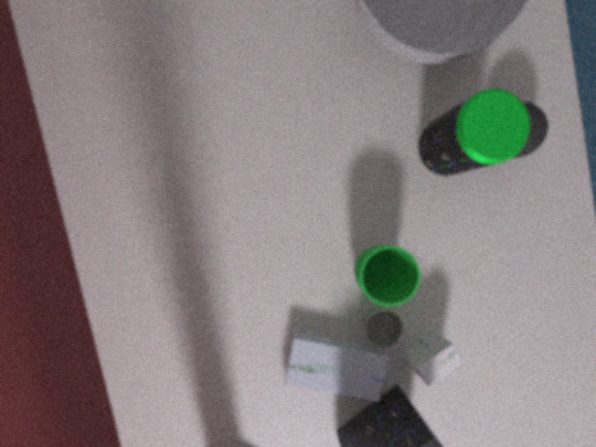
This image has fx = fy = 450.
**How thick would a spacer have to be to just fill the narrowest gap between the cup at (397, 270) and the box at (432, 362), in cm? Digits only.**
7

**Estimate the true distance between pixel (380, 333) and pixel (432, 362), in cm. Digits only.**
8

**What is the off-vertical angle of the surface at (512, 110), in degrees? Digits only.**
89

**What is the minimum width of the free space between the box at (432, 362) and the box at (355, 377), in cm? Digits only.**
2

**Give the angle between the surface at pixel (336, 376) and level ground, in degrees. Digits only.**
0

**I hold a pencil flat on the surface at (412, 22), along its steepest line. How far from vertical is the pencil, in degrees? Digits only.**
90

